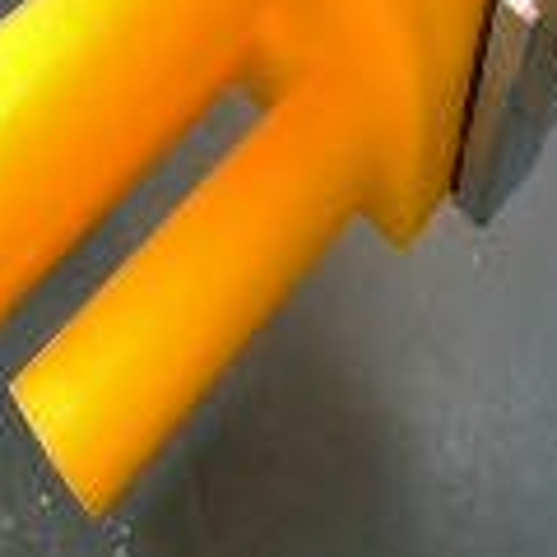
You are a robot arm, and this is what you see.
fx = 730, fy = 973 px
For the point at 109,517 versus the point at 234,16, closer to the camera is the point at 234,16.
The point at 85,239 is more remote from the camera than the point at 498,99 by 12.2 centimeters.
The point at 531,192 appears at a camera distance of 23.7 centimeters.
Of the point at 127,48 and the point at 206,489, the lower depth value goes to the point at 127,48.
